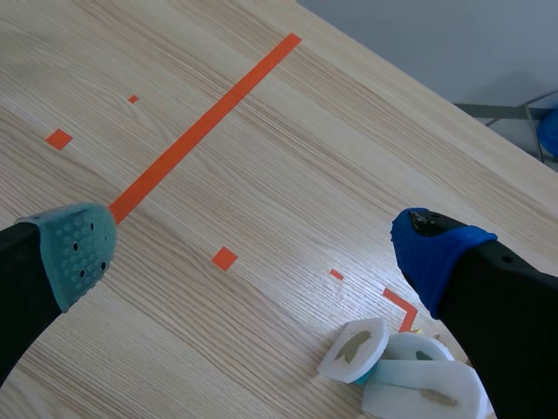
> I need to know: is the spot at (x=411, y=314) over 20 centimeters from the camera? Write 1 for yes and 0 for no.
1
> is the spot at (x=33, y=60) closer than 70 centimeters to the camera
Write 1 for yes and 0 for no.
1
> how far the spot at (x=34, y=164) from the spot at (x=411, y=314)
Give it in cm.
42.8
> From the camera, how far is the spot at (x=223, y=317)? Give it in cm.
33.0
